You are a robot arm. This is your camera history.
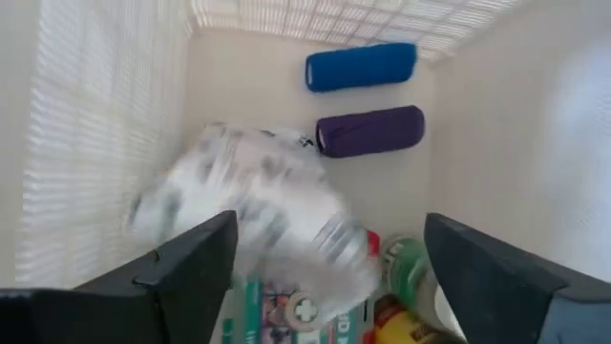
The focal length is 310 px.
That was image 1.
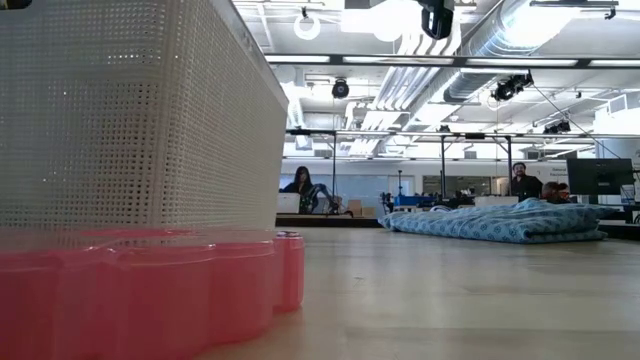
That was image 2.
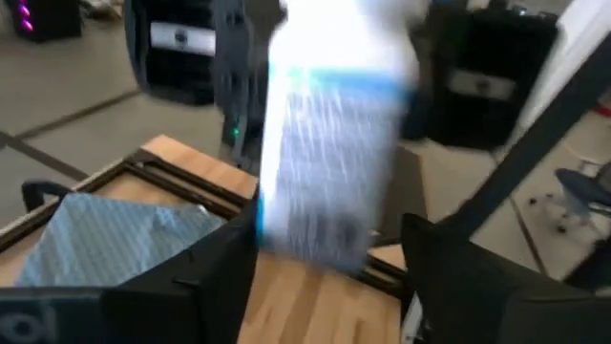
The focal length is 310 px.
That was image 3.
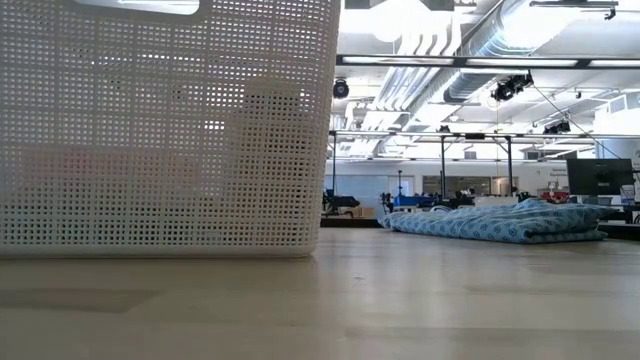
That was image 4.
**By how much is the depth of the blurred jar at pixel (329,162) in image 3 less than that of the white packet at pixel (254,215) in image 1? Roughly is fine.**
0.09 m

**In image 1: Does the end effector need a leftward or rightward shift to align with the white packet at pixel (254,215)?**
Left

